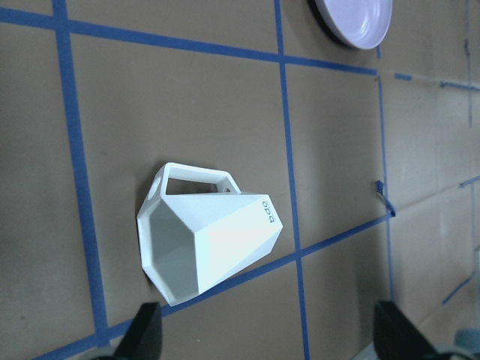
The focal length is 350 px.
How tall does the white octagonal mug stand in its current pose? 0.077 metres.
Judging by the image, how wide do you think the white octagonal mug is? 0.101 metres.
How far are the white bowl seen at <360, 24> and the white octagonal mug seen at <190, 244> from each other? 0.445 metres.
